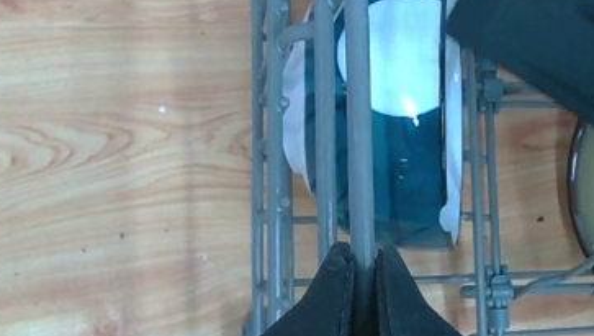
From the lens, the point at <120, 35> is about 0.372 m away.
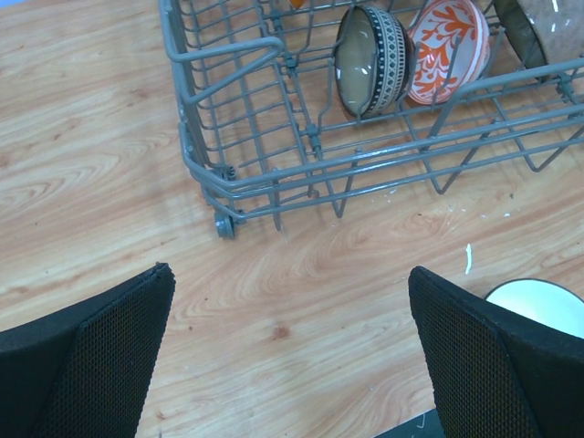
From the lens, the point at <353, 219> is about 0.430 m away.
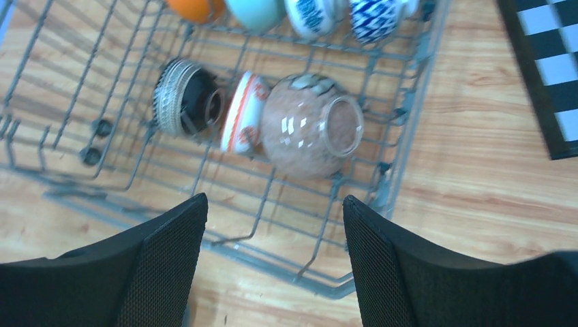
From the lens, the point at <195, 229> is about 0.132 m away.
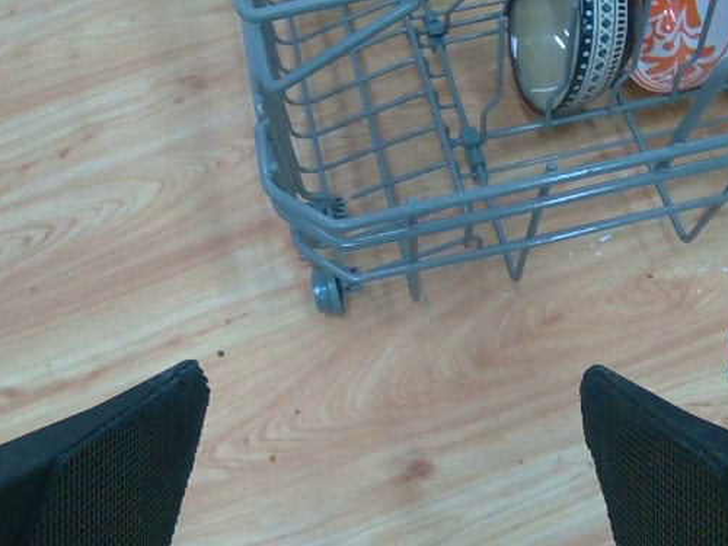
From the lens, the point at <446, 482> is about 0.363 m away.
